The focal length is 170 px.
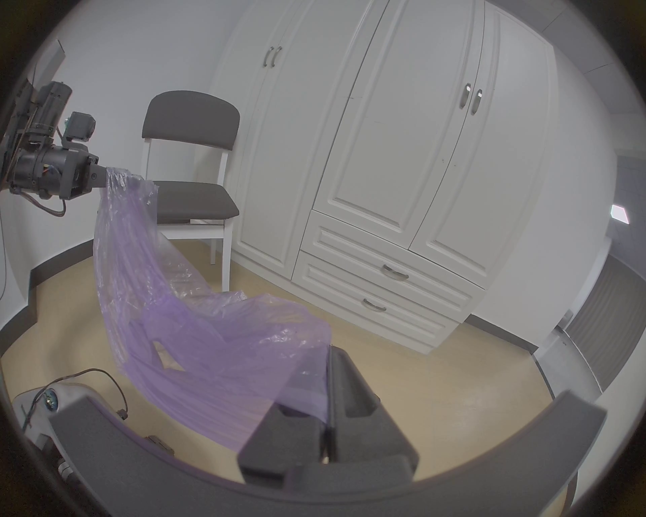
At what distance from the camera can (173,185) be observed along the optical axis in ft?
1.553

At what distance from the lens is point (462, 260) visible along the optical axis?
1.809 feet

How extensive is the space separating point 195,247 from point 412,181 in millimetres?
1176

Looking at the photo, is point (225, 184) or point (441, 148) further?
point (225, 184)

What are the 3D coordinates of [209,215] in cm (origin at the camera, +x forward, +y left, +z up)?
(39.4, 29.5, 11.2)

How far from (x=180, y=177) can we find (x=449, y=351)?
2.043m

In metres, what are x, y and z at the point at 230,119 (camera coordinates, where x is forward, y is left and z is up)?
(0.538, 0.378, 0.567)

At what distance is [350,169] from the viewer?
0.574 metres

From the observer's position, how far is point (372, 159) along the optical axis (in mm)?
537

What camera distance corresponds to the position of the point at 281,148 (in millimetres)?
618

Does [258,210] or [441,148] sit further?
[258,210]

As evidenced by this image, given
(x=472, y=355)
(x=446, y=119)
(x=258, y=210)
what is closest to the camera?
(x=446, y=119)

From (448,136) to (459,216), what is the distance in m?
0.274

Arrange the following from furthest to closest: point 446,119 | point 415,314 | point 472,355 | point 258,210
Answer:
1. point 472,355
2. point 258,210
3. point 415,314
4. point 446,119

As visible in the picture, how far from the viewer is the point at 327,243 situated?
0.702 meters

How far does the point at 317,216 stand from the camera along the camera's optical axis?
0.675 metres

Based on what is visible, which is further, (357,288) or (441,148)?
(357,288)

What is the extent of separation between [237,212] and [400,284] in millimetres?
635

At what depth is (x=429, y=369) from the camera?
2.239 feet

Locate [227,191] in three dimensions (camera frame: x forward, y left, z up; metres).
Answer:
(0.771, 0.479, 0.335)

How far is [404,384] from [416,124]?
97.4cm

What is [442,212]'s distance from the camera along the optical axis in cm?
52.3

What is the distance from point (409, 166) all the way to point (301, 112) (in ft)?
1.462
